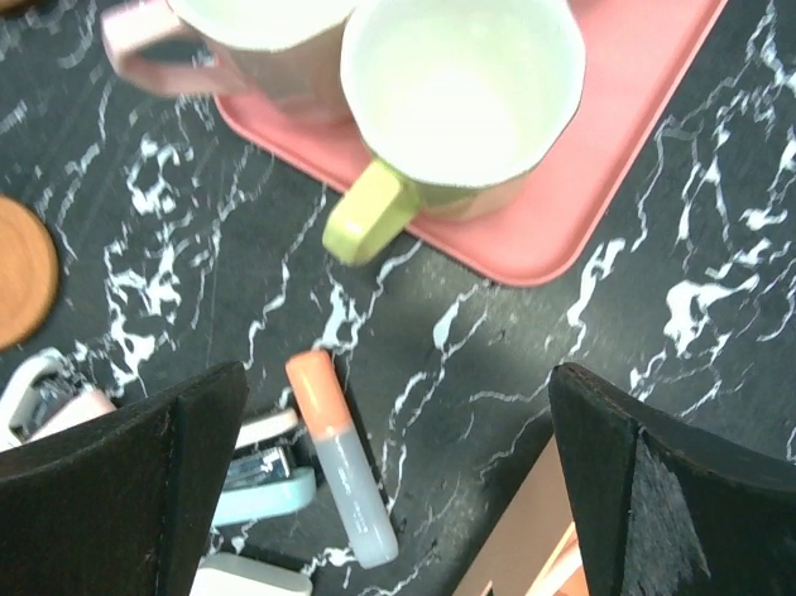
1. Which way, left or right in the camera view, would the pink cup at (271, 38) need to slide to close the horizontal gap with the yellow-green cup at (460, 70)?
Right.
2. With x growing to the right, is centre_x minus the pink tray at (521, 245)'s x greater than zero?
No.
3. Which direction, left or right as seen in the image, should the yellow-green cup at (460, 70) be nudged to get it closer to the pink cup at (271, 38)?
Left.
